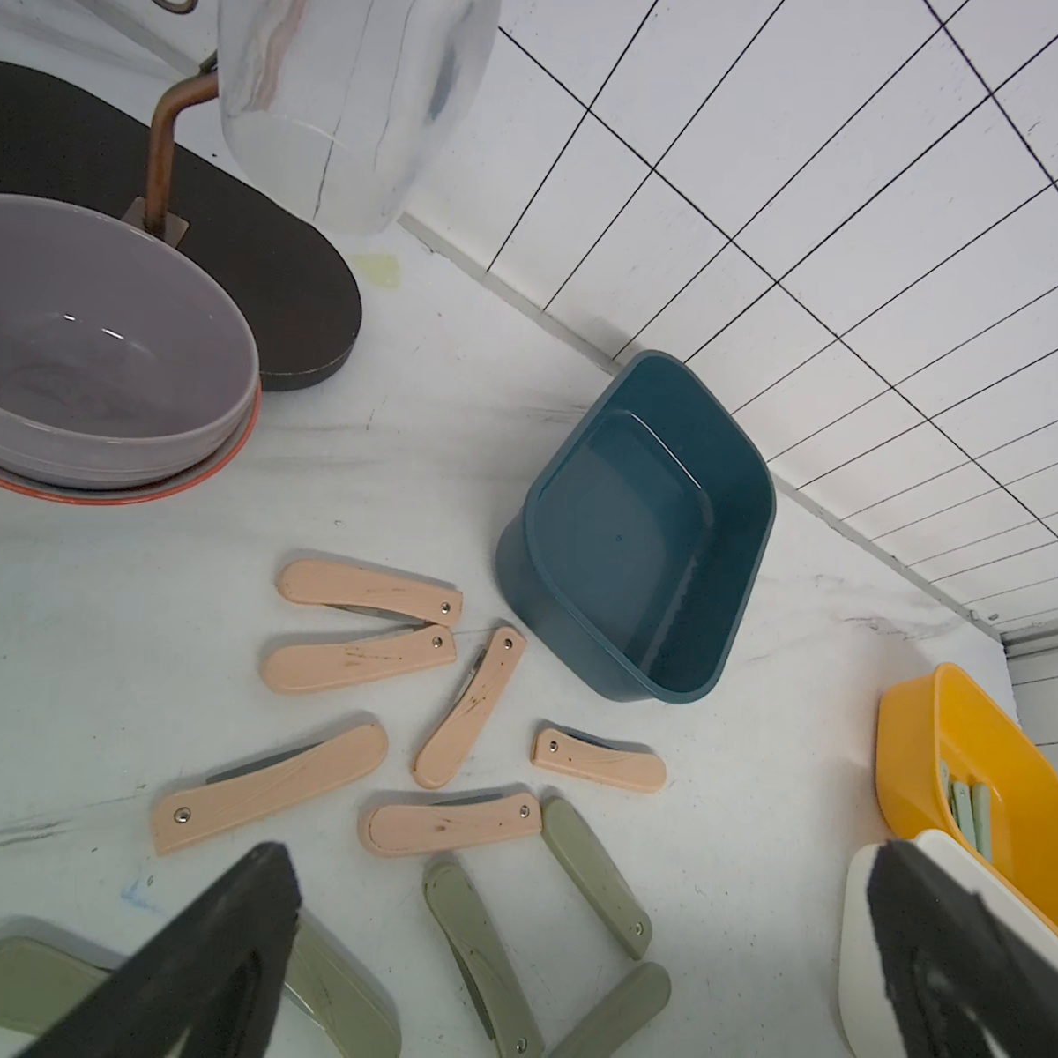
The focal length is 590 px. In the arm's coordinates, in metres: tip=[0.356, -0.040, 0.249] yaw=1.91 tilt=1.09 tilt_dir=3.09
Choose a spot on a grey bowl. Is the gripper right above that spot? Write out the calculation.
Grey bowl: at (59, 339)
Going straight down, the gripper lands at: (260, 870)
Offset right in the image ≈ -0.128 m
Offset up in the image ≈ 0.186 m
Image right, in the arm's axes = (cos(yaw), sin(yaw)) = (cos(1.91), sin(1.91)) = (-0.333, 0.943)
Image up, in the arm's axes = (-sin(yaw), cos(yaw)) = (-0.943, -0.333)
Move = offset right × image right + offset up × image up = -0.128 × (-0.333, 0.943) + 0.186 × (-0.943, -0.333) = (-0.133, -0.183) m
Goal = tip + move = (0.356, -0.040) + (-0.133, -0.183) = (0.223, -0.223) m
Length of the move = √((-0.133)² + (-0.183)²) = 0.226 m
Lined up (within 0.02 m)? 0.226 ≥ 0.02, so no
